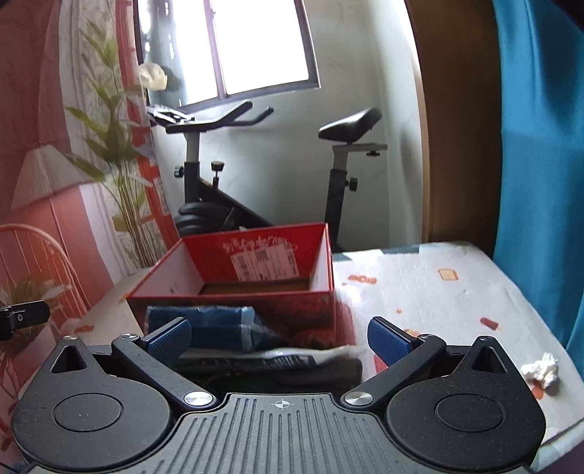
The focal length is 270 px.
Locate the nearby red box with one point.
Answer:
(234,288)

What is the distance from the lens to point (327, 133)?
88.3 cm

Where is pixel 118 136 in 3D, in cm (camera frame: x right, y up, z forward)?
(-50.3, 36.7, 67.8)

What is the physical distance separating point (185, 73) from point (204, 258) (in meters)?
1.296

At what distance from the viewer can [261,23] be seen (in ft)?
3.397

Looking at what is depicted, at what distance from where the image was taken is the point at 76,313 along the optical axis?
0.524 meters

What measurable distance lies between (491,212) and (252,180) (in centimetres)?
104.1

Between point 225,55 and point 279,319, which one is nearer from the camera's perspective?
point 279,319

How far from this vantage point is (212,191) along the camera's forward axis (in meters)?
1.047

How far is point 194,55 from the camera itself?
1170mm

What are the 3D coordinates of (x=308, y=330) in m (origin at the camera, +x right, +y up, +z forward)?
(0.036, -0.096, 0.334)

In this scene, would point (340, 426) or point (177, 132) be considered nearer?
point (340, 426)

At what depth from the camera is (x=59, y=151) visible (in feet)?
1.526

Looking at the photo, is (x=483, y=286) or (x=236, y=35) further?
(x=236, y=35)

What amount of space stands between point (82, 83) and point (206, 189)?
0.649 meters

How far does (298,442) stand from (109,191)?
0.829 metres

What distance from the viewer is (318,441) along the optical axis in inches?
1.87

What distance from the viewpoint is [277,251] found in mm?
532
